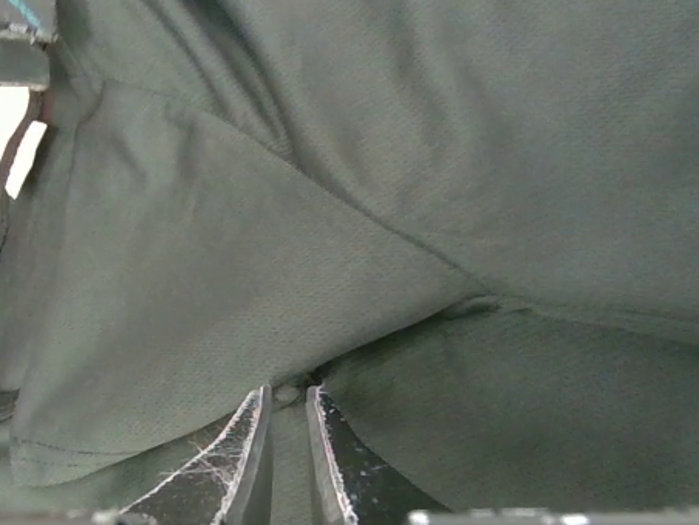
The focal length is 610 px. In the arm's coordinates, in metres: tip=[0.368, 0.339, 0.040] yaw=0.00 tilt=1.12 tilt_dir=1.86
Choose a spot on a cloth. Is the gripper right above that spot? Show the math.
Cloth: pixel (470, 189)
Where the gripper would land: (332, 409)
Gap right in the image ≈ 0.042 m
Gap up in the image ≈ 0.056 m
Image right, in the arm's axes = (cos(yaw), sin(yaw)) = (cos(0.00), sin(0.00)) = (1.000, 0.000)
Image up, in the arm's axes = (-sin(yaw), cos(yaw)) = (0.000, 1.000)
Move = gap right × image right + gap up × image up = 0.042 × (1.000, 0.000) + 0.056 × (0.000, 1.000) = (0.042, 0.056) m
Target = tip + move = (0.368, 0.339) + (0.042, 0.056) = (0.410, 0.395) m
Length of the move = √(0.042² + 0.056²) = 0.070 m
Lined up (within 0.02 m)? 0.070 ≥ 0.02, so no
